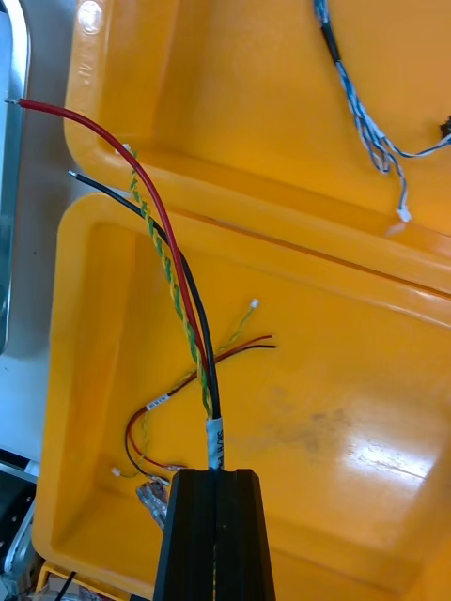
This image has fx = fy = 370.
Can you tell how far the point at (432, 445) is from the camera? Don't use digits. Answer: eleven inches
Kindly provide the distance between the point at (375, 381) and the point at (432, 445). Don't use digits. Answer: three inches
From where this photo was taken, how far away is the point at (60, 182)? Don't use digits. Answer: ten inches
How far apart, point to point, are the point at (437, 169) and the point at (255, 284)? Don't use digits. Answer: five inches
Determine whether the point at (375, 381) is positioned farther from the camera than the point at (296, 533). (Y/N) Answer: N
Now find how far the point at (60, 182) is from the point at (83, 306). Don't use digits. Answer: four inches
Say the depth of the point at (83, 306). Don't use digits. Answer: eight inches
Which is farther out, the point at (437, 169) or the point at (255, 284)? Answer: the point at (255, 284)
